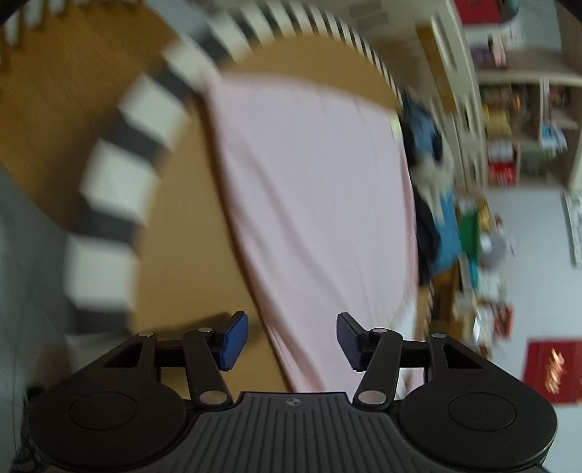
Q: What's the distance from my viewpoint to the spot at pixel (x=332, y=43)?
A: Around 0.283 metres.
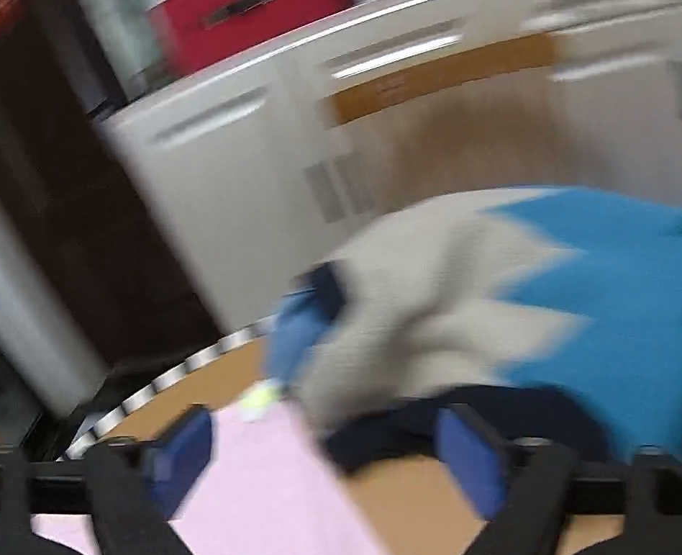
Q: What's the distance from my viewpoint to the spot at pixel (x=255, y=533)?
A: Around 0.354 metres.
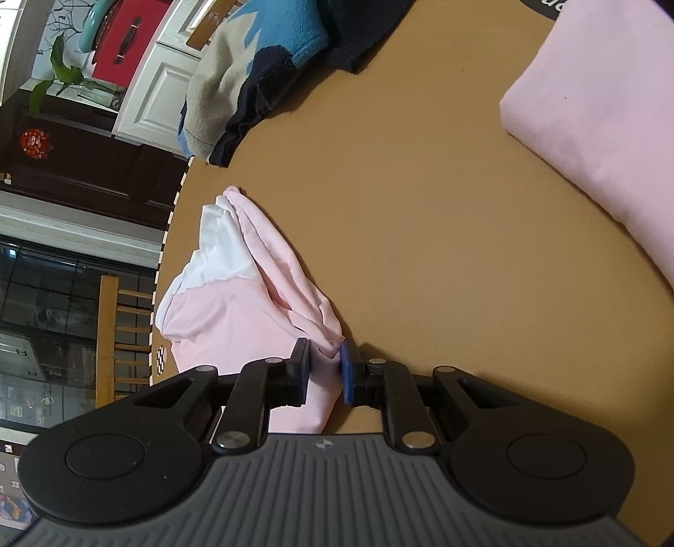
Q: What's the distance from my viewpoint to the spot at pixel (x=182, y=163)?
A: Around 1.714 metres.
